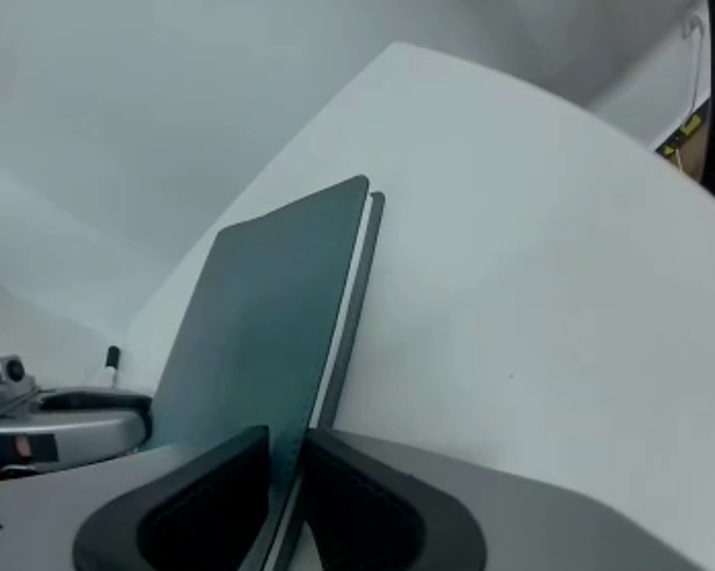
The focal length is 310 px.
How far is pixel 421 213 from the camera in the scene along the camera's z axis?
5.12 inches

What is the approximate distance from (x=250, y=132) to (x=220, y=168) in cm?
7.6

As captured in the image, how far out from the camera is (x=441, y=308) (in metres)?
0.11

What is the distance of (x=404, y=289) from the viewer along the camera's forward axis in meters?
0.12

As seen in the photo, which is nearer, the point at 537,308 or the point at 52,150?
the point at 537,308

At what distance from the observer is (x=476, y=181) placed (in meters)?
0.12

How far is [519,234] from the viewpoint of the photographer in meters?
0.10

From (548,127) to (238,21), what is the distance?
0.39 m

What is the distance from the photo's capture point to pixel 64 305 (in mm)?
314

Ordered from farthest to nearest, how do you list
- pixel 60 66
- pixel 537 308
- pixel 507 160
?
1. pixel 60 66
2. pixel 507 160
3. pixel 537 308

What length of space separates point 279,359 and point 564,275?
105 mm

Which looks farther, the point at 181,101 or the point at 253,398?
the point at 181,101

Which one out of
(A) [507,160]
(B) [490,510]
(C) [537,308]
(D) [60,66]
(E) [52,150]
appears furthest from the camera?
(E) [52,150]

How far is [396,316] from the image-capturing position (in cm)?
11.7

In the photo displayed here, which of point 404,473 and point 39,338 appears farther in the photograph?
point 39,338

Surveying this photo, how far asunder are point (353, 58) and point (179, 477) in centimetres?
47.6

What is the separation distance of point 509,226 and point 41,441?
0.830 feet

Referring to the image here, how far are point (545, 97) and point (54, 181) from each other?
59.8 centimetres

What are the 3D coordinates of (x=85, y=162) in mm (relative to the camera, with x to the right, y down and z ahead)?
(-402, -189, 332)

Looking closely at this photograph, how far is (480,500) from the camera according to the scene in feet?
0.21

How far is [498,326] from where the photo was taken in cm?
9.4

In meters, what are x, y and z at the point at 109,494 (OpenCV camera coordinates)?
(-0.056, 0.051, 0.050)

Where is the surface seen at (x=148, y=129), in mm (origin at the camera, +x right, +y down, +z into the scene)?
(-287, -225, 342)
